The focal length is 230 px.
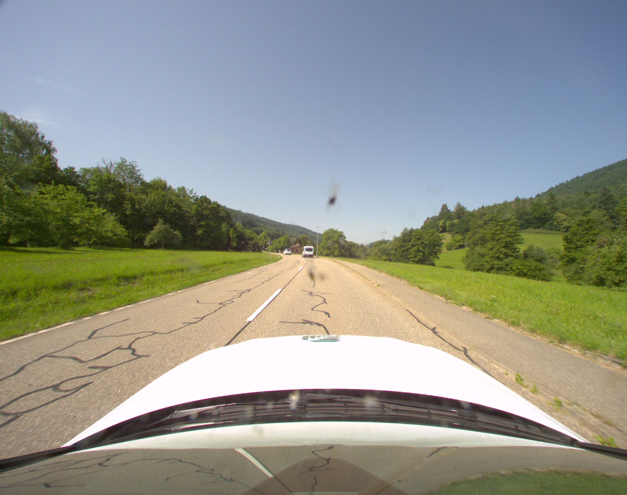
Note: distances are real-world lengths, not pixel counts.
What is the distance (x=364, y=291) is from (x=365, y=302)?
1719mm

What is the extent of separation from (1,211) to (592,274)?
4577 cm

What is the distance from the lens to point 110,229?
35.4 meters

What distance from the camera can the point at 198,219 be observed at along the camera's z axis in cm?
6202

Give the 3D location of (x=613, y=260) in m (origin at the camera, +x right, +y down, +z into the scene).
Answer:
(22.59, 1.06, 17.94)

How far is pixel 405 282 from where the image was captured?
33.8 feet

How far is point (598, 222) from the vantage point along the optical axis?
50814 mm

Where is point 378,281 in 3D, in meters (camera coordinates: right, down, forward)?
(2.62, 1.52, 10.17)

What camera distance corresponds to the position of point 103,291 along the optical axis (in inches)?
290

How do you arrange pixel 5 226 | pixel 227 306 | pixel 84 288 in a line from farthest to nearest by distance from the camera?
pixel 5 226 > pixel 84 288 > pixel 227 306

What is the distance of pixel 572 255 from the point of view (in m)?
51.9

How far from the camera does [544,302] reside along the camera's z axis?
5.84 m

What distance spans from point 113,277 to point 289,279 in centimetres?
685

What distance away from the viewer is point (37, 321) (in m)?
4.76

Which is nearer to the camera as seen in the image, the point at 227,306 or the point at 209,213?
the point at 227,306

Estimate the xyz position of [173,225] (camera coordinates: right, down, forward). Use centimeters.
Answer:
(-3598, -507, 5837)

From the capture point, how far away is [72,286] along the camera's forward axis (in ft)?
23.4

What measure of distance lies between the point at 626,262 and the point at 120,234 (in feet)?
183

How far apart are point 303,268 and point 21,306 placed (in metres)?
15.1

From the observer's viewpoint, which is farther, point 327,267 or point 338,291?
point 327,267

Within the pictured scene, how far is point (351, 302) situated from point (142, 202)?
61.2 meters

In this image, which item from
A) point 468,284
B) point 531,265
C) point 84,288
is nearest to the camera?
point 84,288
